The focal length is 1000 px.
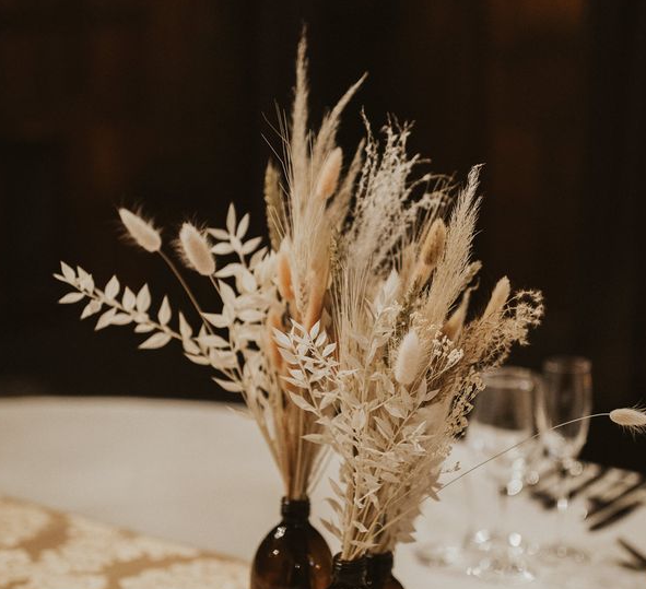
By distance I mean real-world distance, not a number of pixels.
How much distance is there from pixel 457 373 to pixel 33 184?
15.7 feet

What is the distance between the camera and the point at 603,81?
154 inches

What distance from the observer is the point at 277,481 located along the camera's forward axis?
153cm

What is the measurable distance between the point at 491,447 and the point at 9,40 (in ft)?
15.4

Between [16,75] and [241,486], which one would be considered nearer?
[241,486]

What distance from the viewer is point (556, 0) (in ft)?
17.2

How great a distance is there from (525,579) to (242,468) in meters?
0.56

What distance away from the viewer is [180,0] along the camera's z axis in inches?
194

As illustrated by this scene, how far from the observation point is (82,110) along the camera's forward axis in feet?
17.0

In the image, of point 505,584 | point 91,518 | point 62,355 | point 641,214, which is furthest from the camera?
point 62,355

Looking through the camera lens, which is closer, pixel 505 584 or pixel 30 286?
pixel 505 584

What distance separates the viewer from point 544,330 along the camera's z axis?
205 inches

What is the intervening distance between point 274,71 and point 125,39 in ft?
2.59

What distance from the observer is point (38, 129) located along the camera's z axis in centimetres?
522

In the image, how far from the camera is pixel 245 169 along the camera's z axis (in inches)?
201

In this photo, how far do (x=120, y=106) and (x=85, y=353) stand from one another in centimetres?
127

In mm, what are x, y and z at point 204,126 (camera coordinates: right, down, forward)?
(-595, -849, 5065)

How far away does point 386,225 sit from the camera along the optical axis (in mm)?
778

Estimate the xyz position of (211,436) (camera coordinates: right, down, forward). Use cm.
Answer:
(-19, 25, 174)

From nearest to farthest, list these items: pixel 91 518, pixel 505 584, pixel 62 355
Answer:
pixel 505 584, pixel 91 518, pixel 62 355

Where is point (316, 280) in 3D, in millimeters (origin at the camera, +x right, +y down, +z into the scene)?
(-5, -11, 795)

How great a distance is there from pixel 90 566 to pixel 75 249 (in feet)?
13.7

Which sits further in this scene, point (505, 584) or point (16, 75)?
point (16, 75)
